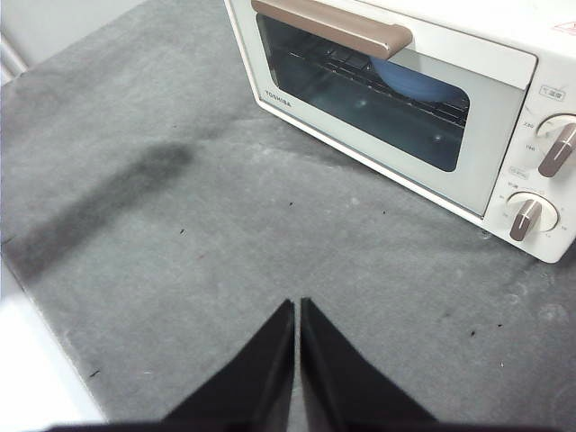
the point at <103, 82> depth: 24.8 inches
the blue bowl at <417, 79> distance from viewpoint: 12.0 inches
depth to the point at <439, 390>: 12.4 inches
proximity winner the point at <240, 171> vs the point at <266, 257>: The point at <266, 257>
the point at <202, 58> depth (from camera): 24.6 inches
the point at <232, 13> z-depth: 16.3 inches
